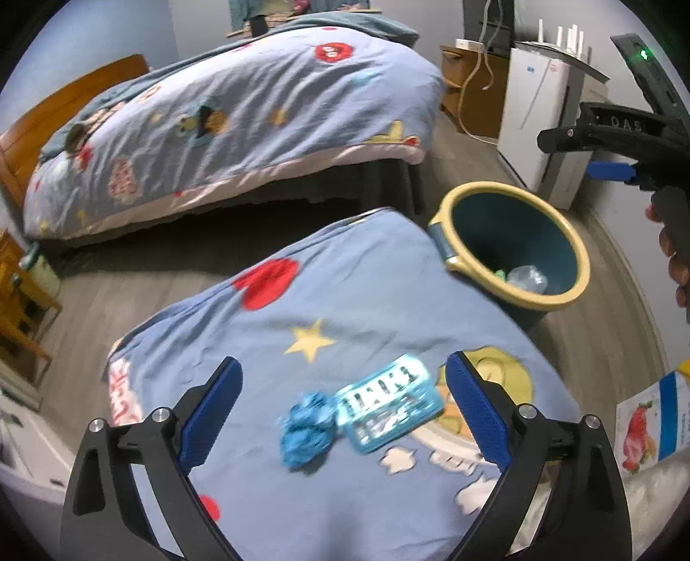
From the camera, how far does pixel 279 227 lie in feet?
2.491

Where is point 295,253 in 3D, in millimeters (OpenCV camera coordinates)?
(-68, -44, 359)

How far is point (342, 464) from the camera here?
8.14 inches

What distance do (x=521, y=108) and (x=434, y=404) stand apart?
3.521 feet

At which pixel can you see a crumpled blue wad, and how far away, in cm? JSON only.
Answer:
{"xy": [307, 427], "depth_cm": 21.4}

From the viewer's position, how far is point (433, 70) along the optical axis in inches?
13.21

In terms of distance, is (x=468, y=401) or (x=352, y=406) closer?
(x=468, y=401)

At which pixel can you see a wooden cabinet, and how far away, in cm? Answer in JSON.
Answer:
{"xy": [475, 86], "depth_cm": 93.2}

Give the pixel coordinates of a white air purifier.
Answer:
[548, 117]

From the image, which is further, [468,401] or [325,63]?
[325,63]

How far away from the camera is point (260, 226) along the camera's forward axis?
2.531 ft

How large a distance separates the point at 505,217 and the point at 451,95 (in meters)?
1.227

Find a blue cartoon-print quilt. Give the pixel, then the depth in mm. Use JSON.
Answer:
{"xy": [345, 311], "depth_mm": 306}

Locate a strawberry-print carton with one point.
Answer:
(651,423)

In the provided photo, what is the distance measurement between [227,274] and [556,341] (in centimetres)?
86.3

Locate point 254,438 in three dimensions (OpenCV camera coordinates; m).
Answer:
(-0.092, 0.155, 0.225)

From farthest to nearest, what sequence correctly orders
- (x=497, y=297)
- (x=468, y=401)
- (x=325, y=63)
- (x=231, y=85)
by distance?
(x=231, y=85), (x=325, y=63), (x=497, y=297), (x=468, y=401)

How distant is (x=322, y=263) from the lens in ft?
1.148

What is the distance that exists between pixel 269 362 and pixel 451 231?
27.9 cm

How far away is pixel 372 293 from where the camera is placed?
31.9 cm

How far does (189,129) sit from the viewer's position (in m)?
0.449

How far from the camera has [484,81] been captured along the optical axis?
88.6cm

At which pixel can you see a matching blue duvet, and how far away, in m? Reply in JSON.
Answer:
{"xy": [233, 112], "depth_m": 0.429}
